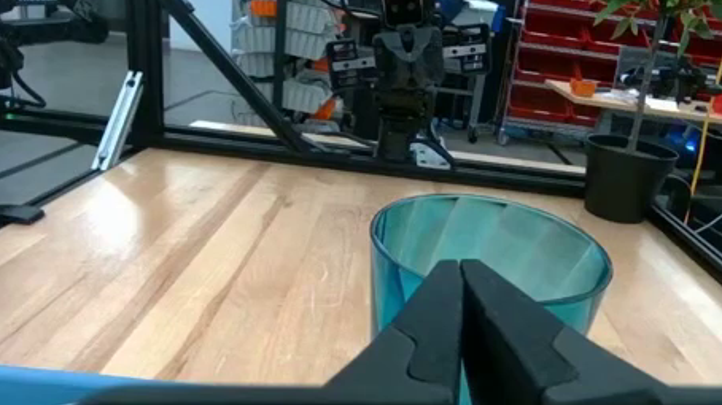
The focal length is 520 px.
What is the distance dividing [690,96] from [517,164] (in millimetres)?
2091

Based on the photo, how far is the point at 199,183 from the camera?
655 millimetres

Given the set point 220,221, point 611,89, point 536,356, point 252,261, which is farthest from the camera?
point 611,89

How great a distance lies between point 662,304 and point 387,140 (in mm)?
414

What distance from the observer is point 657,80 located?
95.11 inches

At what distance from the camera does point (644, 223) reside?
664 mm

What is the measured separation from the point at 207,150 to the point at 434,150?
333 mm

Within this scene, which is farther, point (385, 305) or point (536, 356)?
point (385, 305)

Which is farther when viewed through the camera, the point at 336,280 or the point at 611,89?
the point at 611,89

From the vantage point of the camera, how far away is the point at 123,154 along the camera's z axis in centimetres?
73.1

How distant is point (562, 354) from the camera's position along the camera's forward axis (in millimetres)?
63

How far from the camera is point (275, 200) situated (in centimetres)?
62.2

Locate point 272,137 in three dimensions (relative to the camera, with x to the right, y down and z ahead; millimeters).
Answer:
(-134, -101, 812)

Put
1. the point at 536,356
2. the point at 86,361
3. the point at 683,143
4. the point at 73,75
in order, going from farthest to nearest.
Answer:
the point at 73,75 > the point at 683,143 > the point at 86,361 > the point at 536,356

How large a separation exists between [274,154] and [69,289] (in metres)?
0.382

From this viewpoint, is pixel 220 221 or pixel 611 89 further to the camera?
pixel 611 89

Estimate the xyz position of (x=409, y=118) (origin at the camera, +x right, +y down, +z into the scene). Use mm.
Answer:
(70, -119, 724)

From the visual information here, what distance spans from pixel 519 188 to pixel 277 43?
6.163 feet

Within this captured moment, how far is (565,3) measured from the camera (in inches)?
137.04

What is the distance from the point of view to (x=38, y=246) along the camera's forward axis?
47.7 centimetres

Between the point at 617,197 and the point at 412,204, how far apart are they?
53.2cm

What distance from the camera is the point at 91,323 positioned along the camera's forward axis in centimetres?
38.1

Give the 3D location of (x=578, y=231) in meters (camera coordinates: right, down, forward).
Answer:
(0.087, 0.012, 0.201)
